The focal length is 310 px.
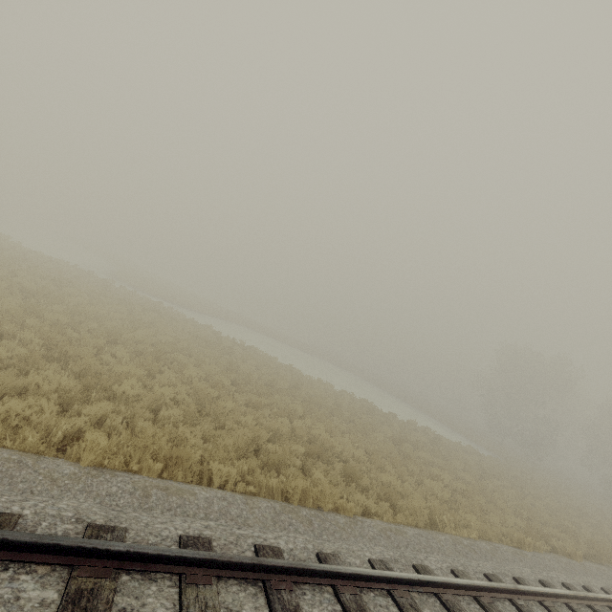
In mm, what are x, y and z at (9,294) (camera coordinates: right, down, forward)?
(-11128, -448, 11469)

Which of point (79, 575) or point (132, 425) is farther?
point (132, 425)

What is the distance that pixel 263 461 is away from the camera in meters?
7.89

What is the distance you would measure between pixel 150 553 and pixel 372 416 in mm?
17976

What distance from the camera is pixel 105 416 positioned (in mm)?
6547

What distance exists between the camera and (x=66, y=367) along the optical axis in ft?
27.1

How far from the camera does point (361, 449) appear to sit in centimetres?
1207

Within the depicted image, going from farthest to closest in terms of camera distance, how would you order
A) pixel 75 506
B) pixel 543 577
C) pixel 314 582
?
pixel 543 577
pixel 314 582
pixel 75 506

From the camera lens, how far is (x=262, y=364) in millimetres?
19062

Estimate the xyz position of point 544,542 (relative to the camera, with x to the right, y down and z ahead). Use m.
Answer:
(8.77, 8.70, 11.25)

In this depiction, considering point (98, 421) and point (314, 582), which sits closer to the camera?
point (314, 582)

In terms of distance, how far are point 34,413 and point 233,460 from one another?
3.94 metres

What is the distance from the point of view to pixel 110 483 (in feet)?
14.8

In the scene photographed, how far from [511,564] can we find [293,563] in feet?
24.1

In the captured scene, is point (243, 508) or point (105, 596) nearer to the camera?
point (105, 596)

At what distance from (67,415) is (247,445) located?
13.2 ft

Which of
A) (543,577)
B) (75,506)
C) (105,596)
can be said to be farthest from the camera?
(543,577)

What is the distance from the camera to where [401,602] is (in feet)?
14.8

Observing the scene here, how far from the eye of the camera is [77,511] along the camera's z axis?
145 inches

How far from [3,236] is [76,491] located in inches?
1030

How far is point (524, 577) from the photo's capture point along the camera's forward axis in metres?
7.19

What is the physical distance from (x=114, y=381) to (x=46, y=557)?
5.20 m
